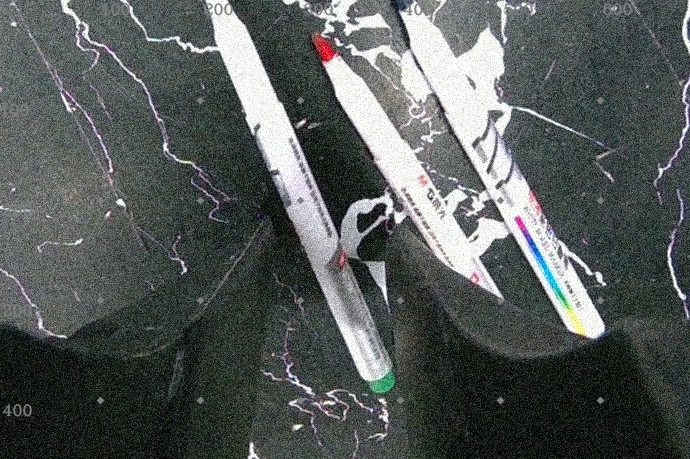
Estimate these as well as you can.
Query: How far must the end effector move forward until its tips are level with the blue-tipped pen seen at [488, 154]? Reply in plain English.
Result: 0.8cm forward.
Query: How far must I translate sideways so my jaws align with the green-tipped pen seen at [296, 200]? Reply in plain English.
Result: That's 0.8cm left.
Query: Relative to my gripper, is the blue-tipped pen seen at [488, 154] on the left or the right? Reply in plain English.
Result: Right, judging by the image.
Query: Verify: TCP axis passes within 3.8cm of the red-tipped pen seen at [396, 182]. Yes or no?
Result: Yes.
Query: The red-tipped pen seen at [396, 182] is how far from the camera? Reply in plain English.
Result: About 13.9cm.
